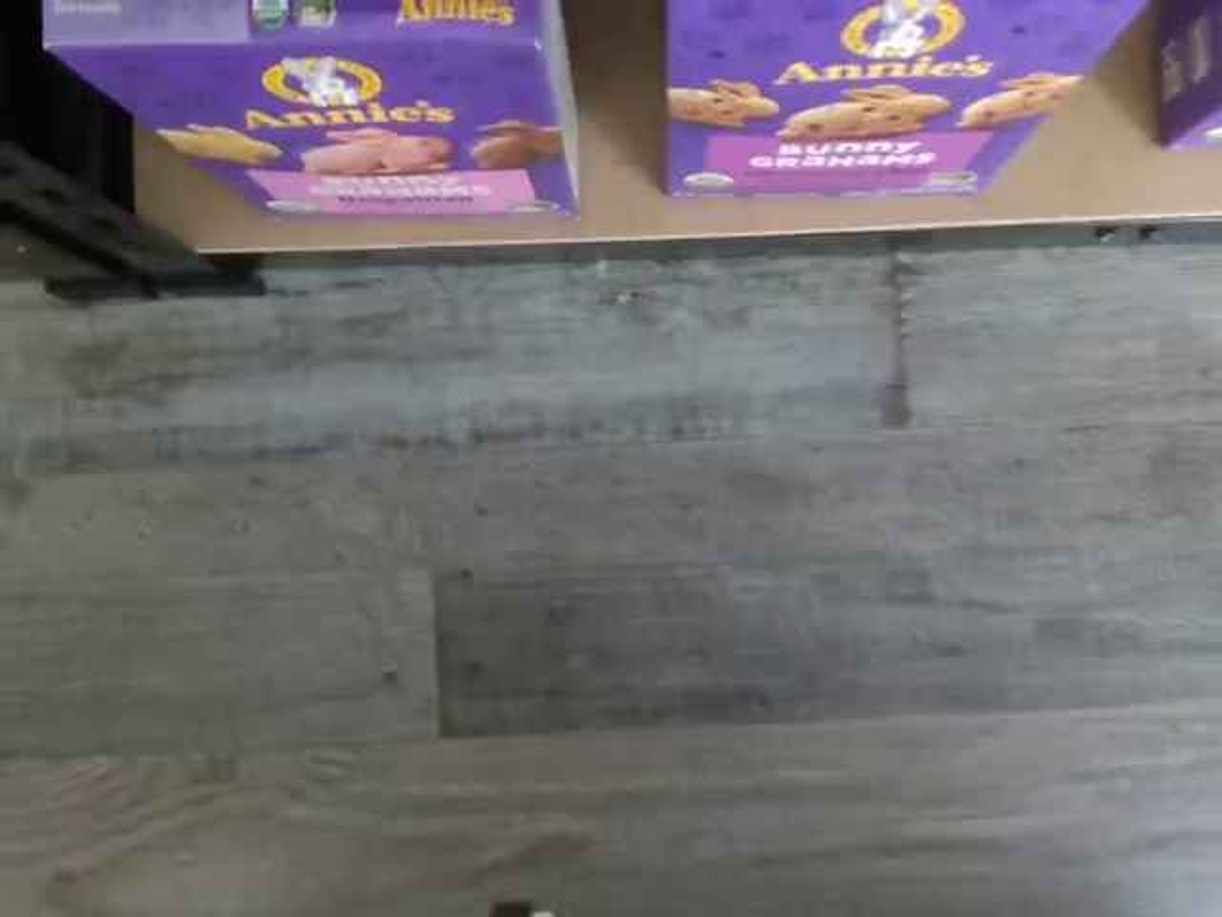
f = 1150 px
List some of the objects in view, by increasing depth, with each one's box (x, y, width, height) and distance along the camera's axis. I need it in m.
purple cracker box: [44, 0, 533, 220], 0.365 m
purple cracker box: [668, 0, 478, 197], 0.392 m
shelving unit: [136, 0, 1086, 254], 0.510 m

